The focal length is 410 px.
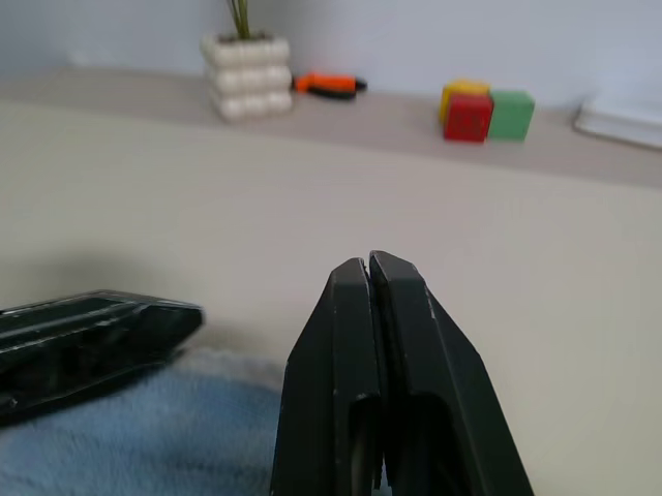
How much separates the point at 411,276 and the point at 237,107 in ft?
1.380

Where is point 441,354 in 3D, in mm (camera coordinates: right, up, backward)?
(18, -17, -63)

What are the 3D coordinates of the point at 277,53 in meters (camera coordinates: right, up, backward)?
(-0.053, 0.209, -0.441)

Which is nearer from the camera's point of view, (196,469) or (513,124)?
(196,469)

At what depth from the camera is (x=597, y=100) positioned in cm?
42.8

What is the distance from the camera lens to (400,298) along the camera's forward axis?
7.3 cm

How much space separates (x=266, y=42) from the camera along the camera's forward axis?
43.8cm

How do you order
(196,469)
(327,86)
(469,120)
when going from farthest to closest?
(327,86) > (469,120) > (196,469)

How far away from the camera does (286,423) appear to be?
0.058 m

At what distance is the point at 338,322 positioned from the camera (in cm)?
6.9

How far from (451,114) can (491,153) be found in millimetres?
56

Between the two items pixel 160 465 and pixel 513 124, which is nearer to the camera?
pixel 160 465

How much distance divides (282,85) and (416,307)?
17.31 inches

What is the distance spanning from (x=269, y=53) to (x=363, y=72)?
15.7 centimetres

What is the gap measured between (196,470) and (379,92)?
1.735 feet

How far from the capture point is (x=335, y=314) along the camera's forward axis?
0.233 ft

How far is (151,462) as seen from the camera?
0.105 metres

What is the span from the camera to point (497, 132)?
41.2cm

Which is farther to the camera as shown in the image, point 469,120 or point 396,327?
point 469,120

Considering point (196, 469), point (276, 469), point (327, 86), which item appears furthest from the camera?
point (327, 86)

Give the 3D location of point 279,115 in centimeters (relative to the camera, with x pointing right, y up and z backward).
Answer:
(-5.5, 15.4, -47.8)

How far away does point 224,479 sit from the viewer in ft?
0.333
